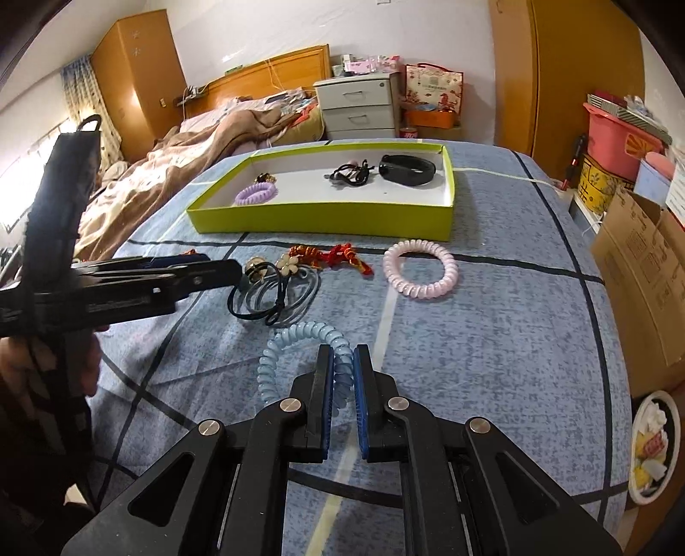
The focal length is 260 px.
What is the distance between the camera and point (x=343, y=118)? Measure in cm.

Somewhere near 118.5 cm.

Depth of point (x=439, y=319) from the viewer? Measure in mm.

153 mm from the camera.

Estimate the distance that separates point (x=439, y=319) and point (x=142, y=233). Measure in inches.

Looks like 16.6 in.

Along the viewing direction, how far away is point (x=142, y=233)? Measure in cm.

Around 32.2 cm.

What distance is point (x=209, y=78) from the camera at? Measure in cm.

I'd say 151.6 cm.

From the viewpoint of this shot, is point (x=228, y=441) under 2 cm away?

No.

